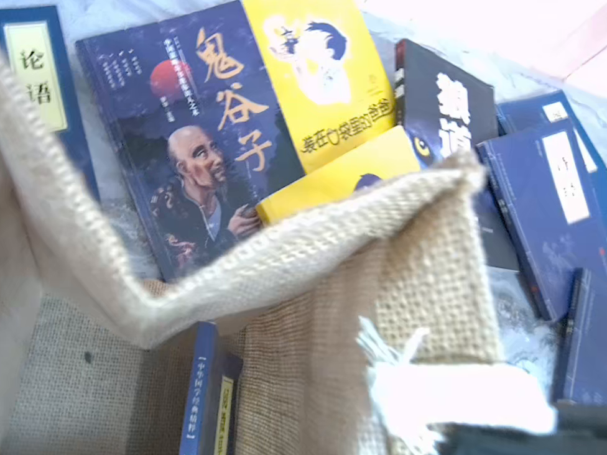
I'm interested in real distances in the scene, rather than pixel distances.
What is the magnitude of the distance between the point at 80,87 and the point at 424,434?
13.01 inches

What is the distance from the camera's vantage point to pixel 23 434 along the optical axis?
216 millimetres

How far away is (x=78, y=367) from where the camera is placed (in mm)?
241

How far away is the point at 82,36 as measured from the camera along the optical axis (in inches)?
13.02

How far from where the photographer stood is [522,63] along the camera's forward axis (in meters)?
0.644

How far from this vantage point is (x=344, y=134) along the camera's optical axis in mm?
403

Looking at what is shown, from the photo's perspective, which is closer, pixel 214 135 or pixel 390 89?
pixel 214 135

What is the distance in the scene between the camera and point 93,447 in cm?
23.1

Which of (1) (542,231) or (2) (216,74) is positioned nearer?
(2) (216,74)

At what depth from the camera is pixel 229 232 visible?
319mm

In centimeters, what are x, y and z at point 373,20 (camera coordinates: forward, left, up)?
(50.0, -7.6, 22.1)

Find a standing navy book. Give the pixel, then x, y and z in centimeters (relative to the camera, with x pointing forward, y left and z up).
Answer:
(201,441), at (15.6, 4.0, -7.8)

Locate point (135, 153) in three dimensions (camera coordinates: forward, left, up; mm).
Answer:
(305, 129, 53)

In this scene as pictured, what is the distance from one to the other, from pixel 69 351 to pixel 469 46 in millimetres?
569

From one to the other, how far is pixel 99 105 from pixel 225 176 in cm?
10.9

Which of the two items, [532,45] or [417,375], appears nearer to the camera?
[417,375]

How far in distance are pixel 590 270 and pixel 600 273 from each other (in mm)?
14

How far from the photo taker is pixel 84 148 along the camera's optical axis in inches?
11.38
